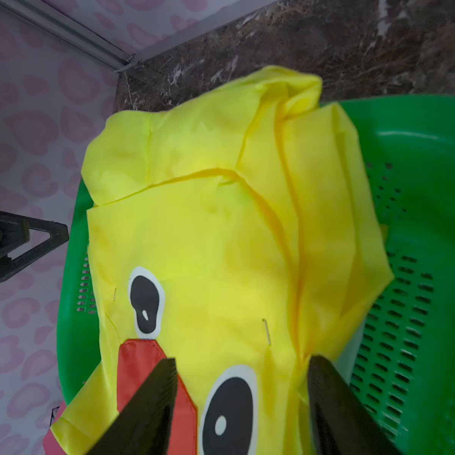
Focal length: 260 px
1. what's the forward distance to the fabric at pixel (233, 285) from the fingertips along the approach axis
40 mm
2. Follow the gripper's pointing line: does it get within 20 mm of the fabric at pixel (233, 285)?
Yes
